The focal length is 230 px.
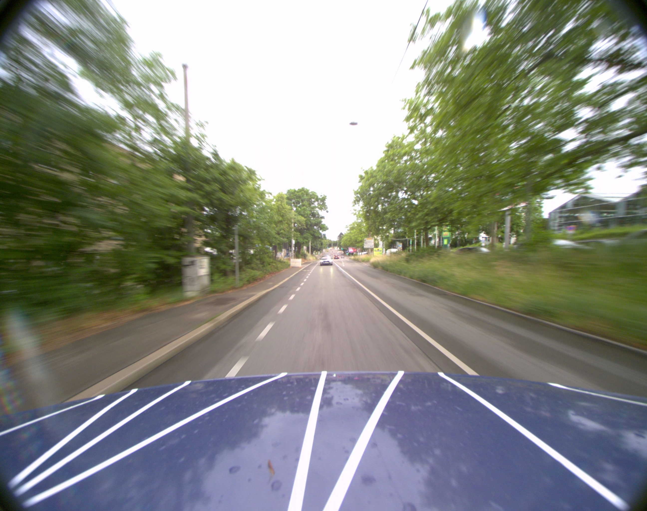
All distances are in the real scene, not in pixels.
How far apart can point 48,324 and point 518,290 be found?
11.7 metres

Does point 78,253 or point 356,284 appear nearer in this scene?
point 78,253

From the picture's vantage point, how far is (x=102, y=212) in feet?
16.1

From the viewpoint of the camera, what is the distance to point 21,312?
4219 mm

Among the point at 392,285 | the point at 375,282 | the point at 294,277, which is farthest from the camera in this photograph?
the point at 294,277

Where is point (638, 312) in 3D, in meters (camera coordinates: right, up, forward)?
(5.75, -1.00, 4.16)

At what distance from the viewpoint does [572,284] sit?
6.86 m

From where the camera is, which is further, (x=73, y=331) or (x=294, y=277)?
(x=294, y=277)

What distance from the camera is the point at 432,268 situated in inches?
532

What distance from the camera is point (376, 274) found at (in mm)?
18964

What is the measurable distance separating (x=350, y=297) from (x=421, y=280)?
523 centimetres

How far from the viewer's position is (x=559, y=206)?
87.1ft

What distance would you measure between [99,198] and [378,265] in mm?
22149

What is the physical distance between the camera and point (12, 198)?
3775 mm

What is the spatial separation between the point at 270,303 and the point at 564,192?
1992 centimetres

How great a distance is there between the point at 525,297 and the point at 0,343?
38.3 ft

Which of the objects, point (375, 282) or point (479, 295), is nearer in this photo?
point (479, 295)

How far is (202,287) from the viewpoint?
8291 mm

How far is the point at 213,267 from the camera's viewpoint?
37.8 ft

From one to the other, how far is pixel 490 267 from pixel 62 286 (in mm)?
14698

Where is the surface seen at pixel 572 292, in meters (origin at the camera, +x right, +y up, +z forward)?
(7.16, -1.00, 6.56)

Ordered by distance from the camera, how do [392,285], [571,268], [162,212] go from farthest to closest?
[392,285] → [571,268] → [162,212]

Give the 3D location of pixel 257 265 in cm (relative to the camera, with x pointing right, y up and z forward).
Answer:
(-512, -58, 1735)
